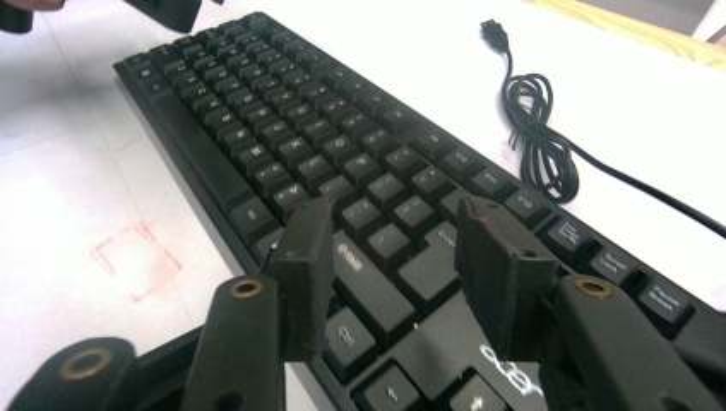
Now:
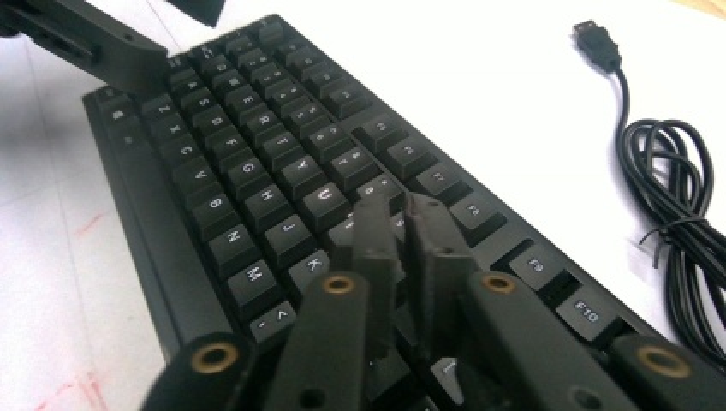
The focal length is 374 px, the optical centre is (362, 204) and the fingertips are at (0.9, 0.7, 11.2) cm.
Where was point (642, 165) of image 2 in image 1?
[514, 100]
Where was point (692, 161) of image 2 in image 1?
[546, 99]
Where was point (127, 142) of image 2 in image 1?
[155, 88]
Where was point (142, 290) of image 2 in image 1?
[174, 179]
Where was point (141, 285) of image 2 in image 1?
[172, 176]
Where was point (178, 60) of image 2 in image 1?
[189, 40]
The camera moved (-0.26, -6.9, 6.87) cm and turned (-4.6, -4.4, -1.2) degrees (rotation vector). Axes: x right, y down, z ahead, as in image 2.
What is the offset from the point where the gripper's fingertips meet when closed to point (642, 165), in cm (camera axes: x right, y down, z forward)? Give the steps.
In image 1: (514, 100)
Lens distortion: small
With the camera's turn undone = (514, 100) rotated by (4.6, 4.4, 1.2) degrees = (556, 66)
Disparity in y = 66 - 165 = -99 px
Pixels from centre = 66 - 204 = -138 px
Depth = (focal length × move down - pixels from centre × move ahead) / disparity = (374 × (-6.9) - (-138) × 6.87) / (-99) = (-2580.6 - (-948.06)) / (-99) = -1632.54 / (-99) = 16.5 cm
Right of the camera ≈ 12.5 cm
Down from the camera ≈ -1.8 cm
Offset = (right, down, depth) - fingertips = (12.5, -1.8, 16.5) - (0.9, 0.7, 11.2) = (11.6, -2.5, 5.3) cm
Between the fingers? no
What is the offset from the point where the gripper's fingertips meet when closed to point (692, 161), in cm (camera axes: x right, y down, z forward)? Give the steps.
In image 1: (546, 99)
Lens distortion: small
With the camera's turn undone = (546, 99) rotated by (4.6, 4.4, 1.2) degrees = (591, 65)
Disparity in x = 591 - 692 = -101 px
Pixels from centre = 591 - 362 = 229 px
Depth = (focal length × move right - pixels from centre × move ahead) / disparity = (374 × (-0.26) - 229 × 6.87) / (-101) = (-97.24 - 1573.23) / (-101) = -1670.47 / (-101) = 16.5 cm
Right of the camera = (x - centre x) × depth / focal length = (692 - 362) × 16.5 / 374 = 14.6 cm
Down from the camera = (y - centre y) × depth / focal length = (161 - 204) × 16.5 / 374 = -1.9 cm
Offset = (right, down, depth) - fingertips = (14.6, -1.9, 16.5) - (0.9, 0.7, 11.2) = (13.7, -2.6, 5.3) cm
Between the fingers? no
